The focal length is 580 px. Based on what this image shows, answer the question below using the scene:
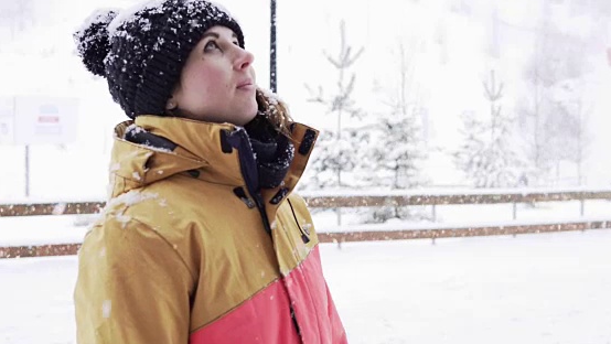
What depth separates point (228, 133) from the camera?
136 centimetres

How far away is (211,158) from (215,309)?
1.17 ft

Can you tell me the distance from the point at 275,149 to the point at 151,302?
0.52 m

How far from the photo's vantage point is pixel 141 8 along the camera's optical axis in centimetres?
152

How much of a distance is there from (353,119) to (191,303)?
17297 mm

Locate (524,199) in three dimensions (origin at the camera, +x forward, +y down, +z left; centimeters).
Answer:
(1106, 51, -417)

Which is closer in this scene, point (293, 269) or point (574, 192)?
point (293, 269)

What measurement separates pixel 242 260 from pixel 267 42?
247 feet

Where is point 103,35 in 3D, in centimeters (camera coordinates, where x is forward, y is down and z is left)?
(167, -40, 59)

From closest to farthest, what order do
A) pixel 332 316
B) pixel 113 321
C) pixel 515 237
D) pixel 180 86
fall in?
pixel 113 321, pixel 180 86, pixel 332 316, pixel 515 237

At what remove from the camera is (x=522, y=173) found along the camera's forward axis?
2740 centimetres

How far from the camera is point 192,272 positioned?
4.34ft

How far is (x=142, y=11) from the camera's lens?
151 centimetres

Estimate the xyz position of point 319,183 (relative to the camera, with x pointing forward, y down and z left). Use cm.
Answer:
(1601, 32, -38)

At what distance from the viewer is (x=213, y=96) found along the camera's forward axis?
4.84 ft

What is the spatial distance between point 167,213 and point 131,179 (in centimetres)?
13

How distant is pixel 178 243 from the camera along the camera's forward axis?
130cm

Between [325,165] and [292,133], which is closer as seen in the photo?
[292,133]

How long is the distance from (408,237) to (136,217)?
8968mm

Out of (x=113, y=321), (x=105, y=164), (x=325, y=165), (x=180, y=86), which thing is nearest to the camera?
(x=113, y=321)

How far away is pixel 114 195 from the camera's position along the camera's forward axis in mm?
1388

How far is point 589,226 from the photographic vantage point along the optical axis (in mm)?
11670

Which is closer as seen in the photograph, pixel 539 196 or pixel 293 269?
pixel 293 269
